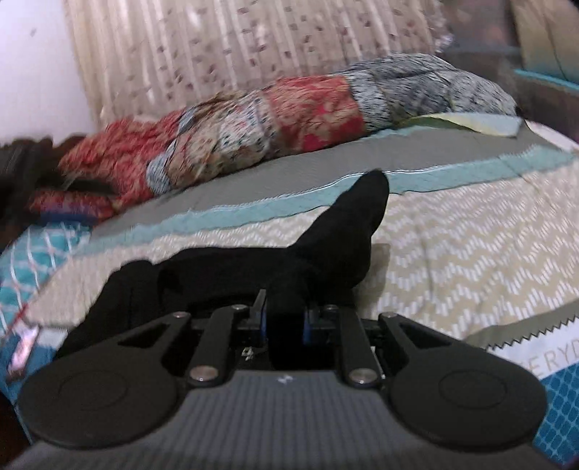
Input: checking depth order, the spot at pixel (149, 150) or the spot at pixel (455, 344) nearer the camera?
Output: the spot at pixel (455, 344)
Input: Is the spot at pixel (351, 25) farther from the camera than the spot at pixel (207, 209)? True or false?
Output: true
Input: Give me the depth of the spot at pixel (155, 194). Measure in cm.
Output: 73.7 cm
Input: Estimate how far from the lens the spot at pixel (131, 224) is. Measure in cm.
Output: 66.2 cm
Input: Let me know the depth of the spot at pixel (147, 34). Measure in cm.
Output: 101.8 cm
